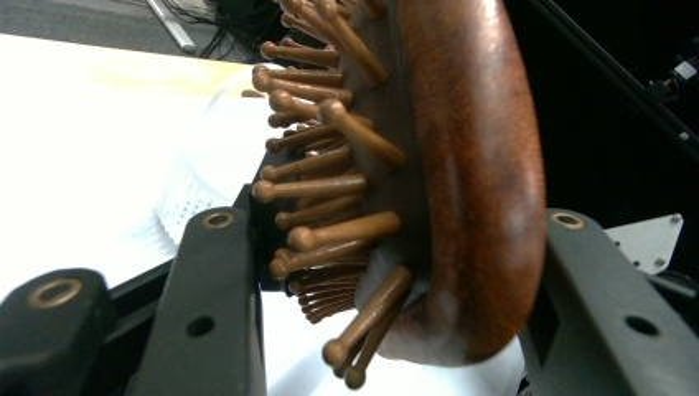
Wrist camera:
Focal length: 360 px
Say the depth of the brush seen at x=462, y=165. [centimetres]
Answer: roughly 5.6 cm
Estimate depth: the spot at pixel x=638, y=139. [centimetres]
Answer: roughly 117.5 cm
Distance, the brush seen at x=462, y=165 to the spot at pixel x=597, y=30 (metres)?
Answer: roughly 1.407 m
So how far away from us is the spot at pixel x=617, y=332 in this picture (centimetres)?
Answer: roughly 5.5 cm
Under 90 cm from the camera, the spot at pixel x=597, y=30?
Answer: no
